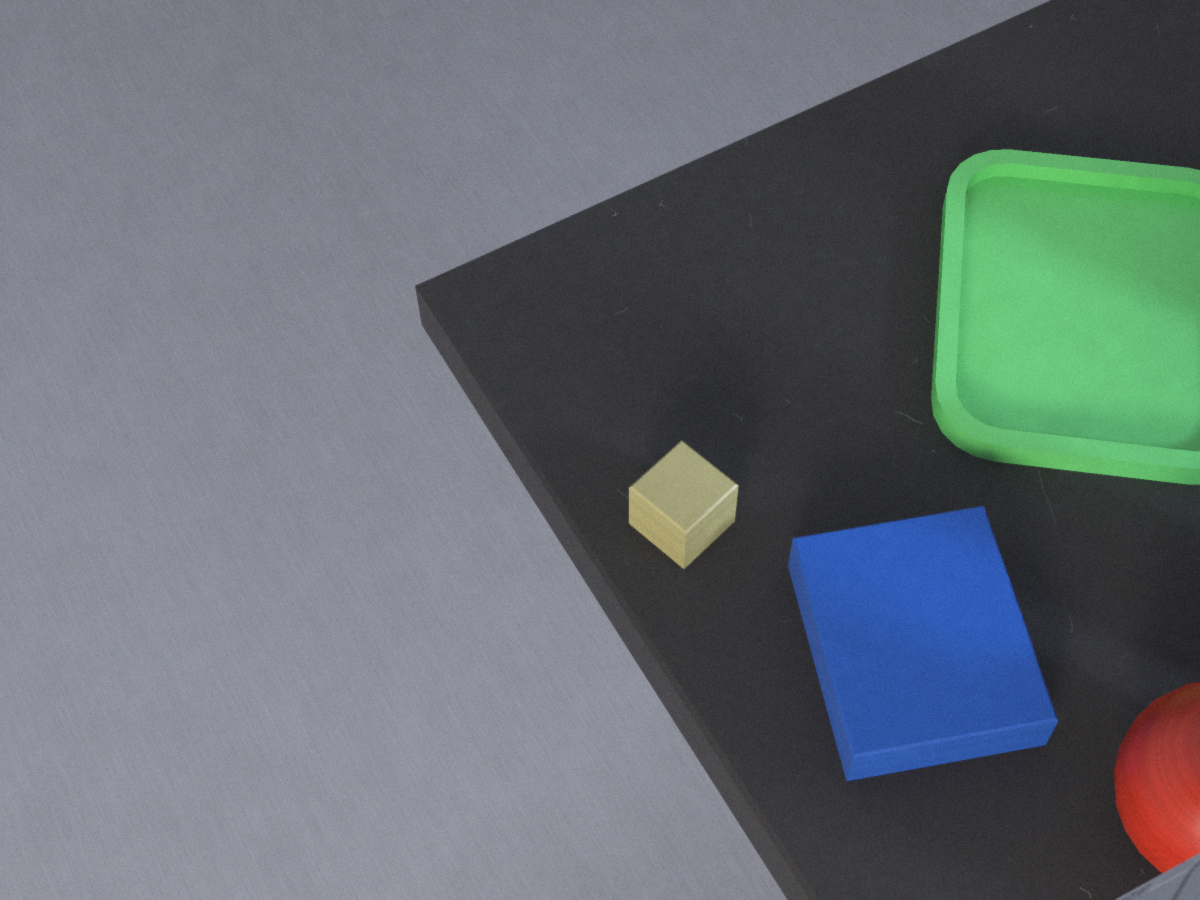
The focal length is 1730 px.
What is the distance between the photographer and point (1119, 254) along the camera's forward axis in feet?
2.200

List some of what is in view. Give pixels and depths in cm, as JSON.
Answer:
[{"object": "box", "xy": [919, 643], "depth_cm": 56.4}]

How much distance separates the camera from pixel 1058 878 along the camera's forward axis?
1.786 ft

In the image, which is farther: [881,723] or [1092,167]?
[1092,167]

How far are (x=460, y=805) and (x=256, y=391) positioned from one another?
483 millimetres

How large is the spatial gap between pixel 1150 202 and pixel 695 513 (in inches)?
9.50

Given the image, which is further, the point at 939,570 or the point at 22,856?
the point at 22,856

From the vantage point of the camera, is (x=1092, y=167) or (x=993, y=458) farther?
(x=1092, y=167)

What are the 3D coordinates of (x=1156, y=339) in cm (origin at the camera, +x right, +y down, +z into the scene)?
(20.9, -4.1, 64.9)

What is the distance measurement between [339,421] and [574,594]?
0.301 metres

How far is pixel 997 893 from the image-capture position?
542mm

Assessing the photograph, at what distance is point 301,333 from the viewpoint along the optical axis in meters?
1.753

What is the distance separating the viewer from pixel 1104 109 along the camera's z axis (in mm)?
714

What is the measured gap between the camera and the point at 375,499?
5.410 feet

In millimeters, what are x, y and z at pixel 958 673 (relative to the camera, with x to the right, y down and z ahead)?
(116, 72, 558)

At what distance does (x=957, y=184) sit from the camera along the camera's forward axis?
0.680 m

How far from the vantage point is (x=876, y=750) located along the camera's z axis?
1.787ft

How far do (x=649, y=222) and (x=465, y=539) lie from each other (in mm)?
965
